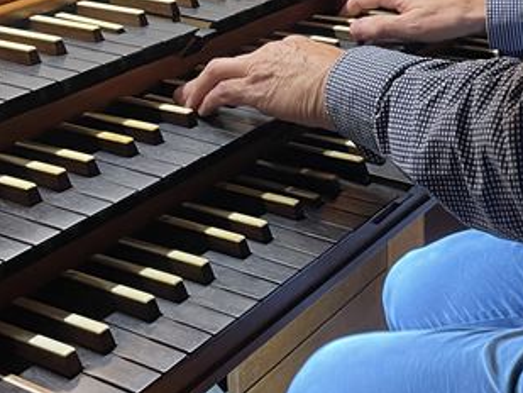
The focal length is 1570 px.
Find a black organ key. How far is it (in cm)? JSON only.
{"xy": [61, 324], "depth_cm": 104.4}
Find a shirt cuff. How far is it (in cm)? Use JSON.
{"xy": [363, 92], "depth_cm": 107.9}
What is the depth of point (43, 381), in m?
1.002
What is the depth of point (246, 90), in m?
1.187
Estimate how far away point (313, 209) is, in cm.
121.2
